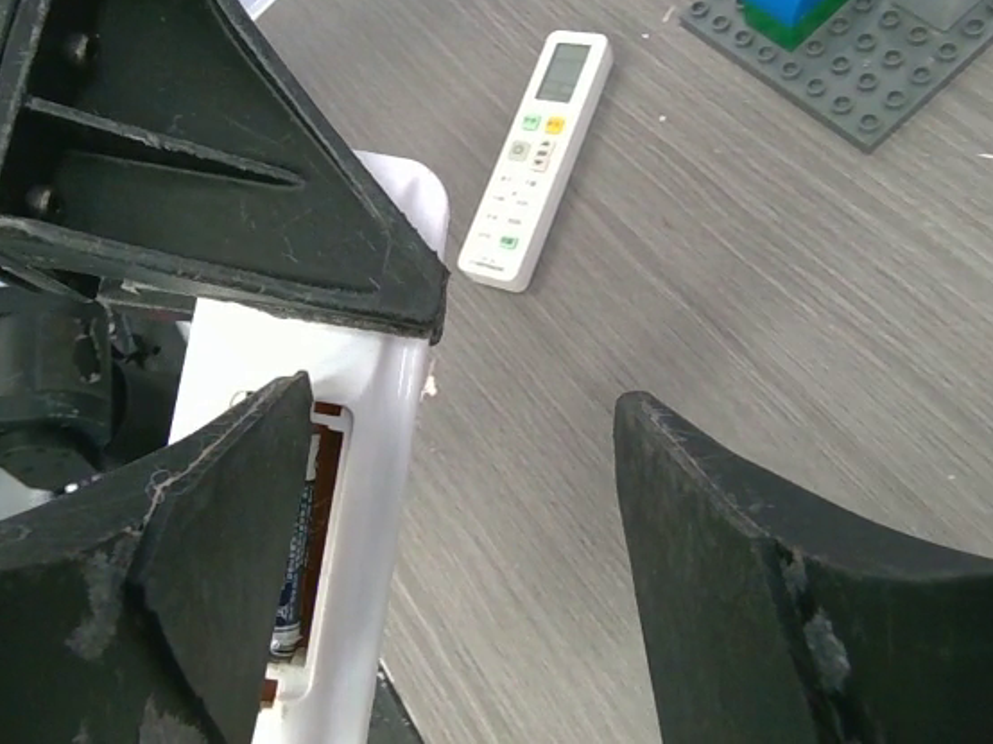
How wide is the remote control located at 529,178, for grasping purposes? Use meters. 0.038 m or so.
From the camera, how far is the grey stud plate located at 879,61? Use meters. That's 0.369 m.
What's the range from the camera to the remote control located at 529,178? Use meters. 0.408 m or so.
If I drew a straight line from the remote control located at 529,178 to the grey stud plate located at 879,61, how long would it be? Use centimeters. Looks like 17.7 cm.
